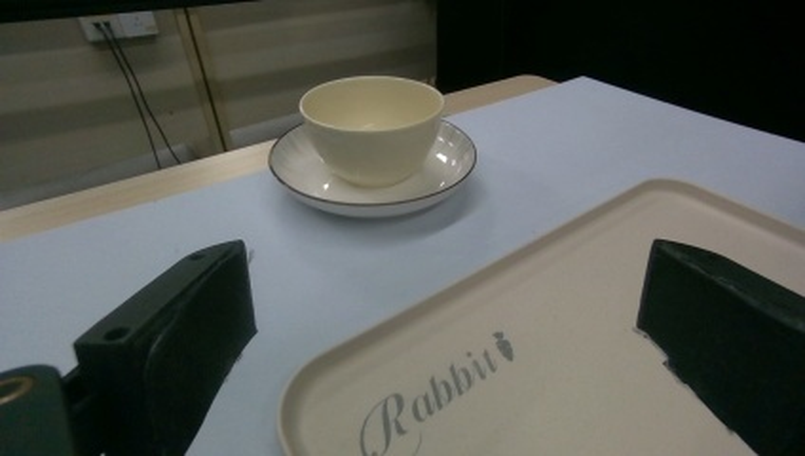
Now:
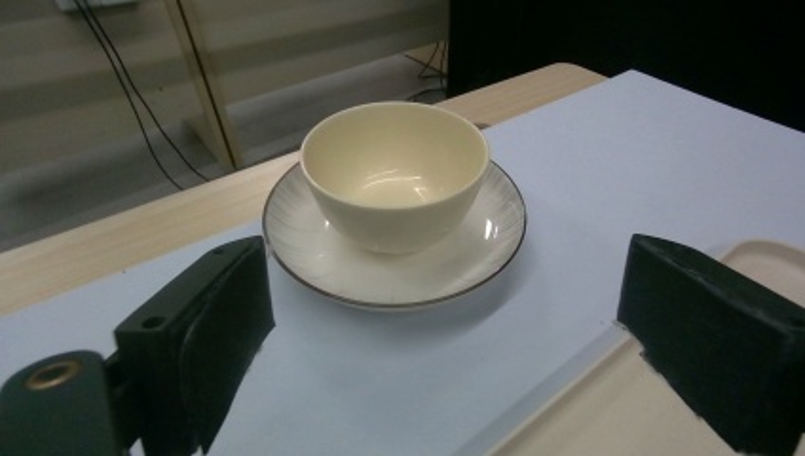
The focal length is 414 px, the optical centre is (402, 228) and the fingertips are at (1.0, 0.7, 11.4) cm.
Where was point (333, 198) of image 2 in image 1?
[323, 127]
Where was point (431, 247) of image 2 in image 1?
[402, 183]
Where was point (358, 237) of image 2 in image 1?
[343, 165]
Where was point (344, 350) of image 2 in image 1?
[330, 245]
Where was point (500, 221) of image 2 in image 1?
[455, 156]
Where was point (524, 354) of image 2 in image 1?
[472, 249]
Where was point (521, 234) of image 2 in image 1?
[471, 165]
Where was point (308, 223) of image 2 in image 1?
[304, 168]
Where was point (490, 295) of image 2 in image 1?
[449, 214]
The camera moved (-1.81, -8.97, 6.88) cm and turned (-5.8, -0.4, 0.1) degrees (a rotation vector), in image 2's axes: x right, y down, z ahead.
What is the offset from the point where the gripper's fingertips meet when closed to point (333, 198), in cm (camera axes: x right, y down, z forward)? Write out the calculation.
Same point in image 1: (323, 127)
Lens distortion: small
Corrected for the turn = (323, 127) rotated by (5.8, 0.4, -0.1) degrees = (323, 82)
Shift in y = 82 - 198 = -116 px
Pixels from centre = 82 - 228 = -146 px
Depth = (focal length * move down - pixels from centre * move ahead) / shift = (414 * (-8.97) - (-146) * 6.88) / (-116) = (-3713.58 - (-1004.48)) / (-116) = -2709.1 / (-116) = 23.4 cm
Right of the camera = (x - centre x) * depth / focal length = (333 - 402) * 23.4 / 414 = -3.9 cm
Down from the camera = (y - centre y) * depth / focal length = (198 - 228) * 23.4 / 414 = -1.7 cm
Offset = (right, down, depth) - fingertips = (-3.9, -1.7, 23.4) - (1.0, 0.7, 11.4) = (-4.9, -2.4, 12.0) cm
Between the fingers? no
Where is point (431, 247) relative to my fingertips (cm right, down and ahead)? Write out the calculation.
Same point in image 1: (402, 183)
Lens distortion: small
Corrected for the turn = (402, 183) rotated by (5.8, 0.4, -0.1) degrees = (405, 140)
Shift in y = 140 - 247 = -107 px
Pixels from centre = 140 - 228 = -88 px
Depth = (focal length * move down - pixels from centre * move ahead) / shift = (414 * (-8.97) - (-88) * 6.88) / (-107) = (-3713.58 - (-605.44)) / (-107) = -3108.14 / (-107) = 29.0 cm
Right of the camera = (x - centre x) * depth / focal length = (431 - 402) * 29.0 / 414 = 2.0 cm
Down from the camera = (y - centre y) * depth / focal length = (247 - 228) * 29.0 / 414 = 1.3 cm
Offset = (right, down, depth) - fingertips = (2.0, 1.3, 29.0) - (1.0, 0.7, 11.4) = (1.0, 0.6, 17.6) cm
Between the fingers? no
